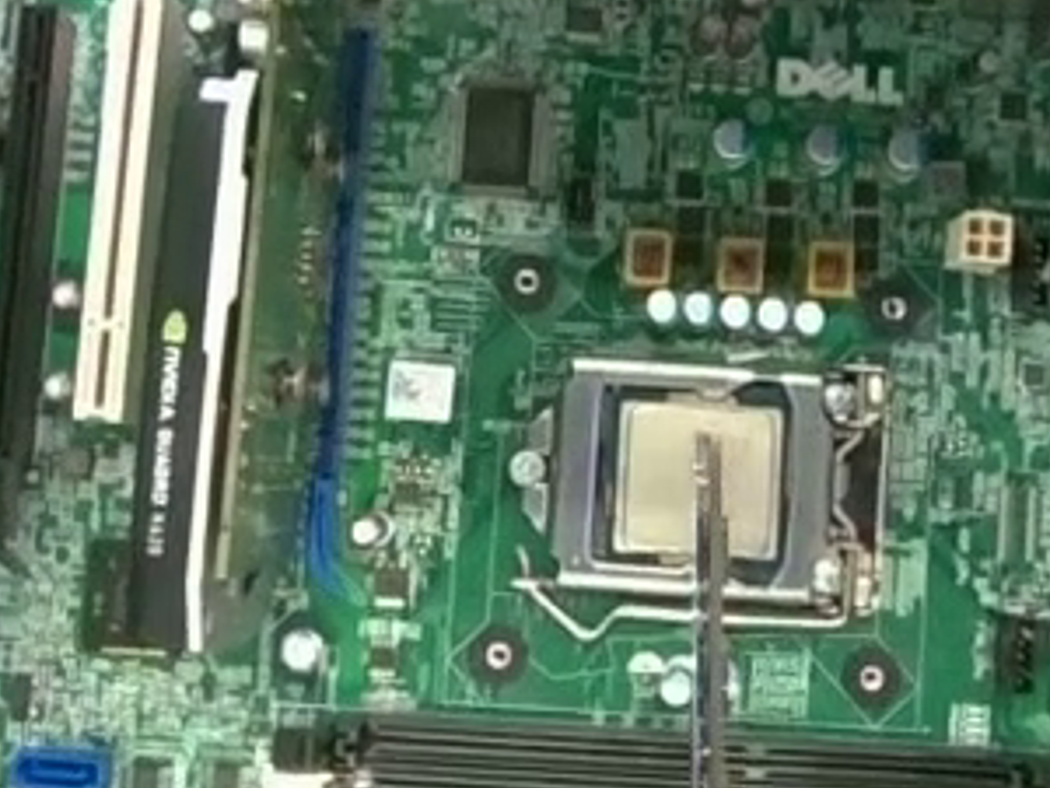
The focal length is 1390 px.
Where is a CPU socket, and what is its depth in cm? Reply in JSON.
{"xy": [799, 432], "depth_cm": 27.7}
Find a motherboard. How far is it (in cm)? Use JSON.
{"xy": [372, 232], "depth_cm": 28.1}
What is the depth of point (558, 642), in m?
0.278
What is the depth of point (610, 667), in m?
0.278
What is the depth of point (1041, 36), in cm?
29.0
